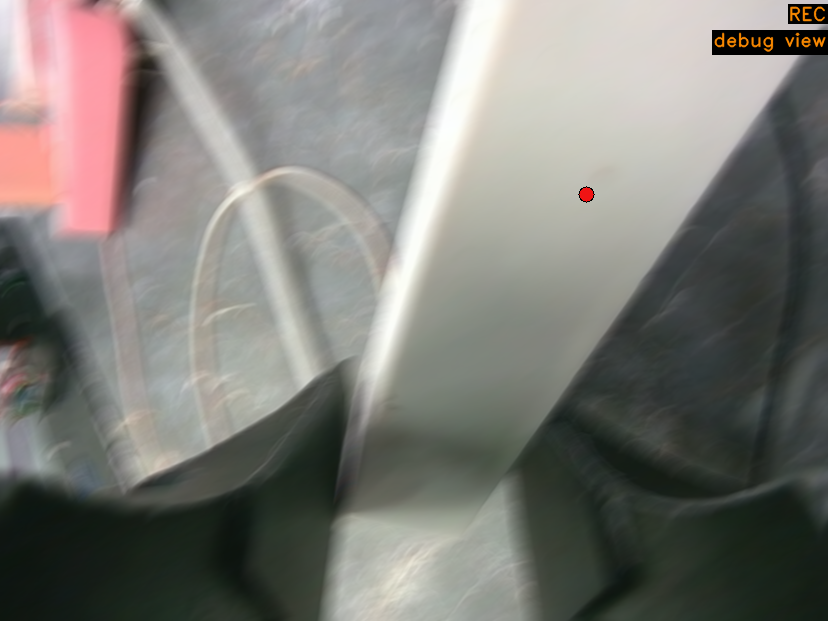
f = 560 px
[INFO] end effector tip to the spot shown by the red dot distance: 9 centimetres.
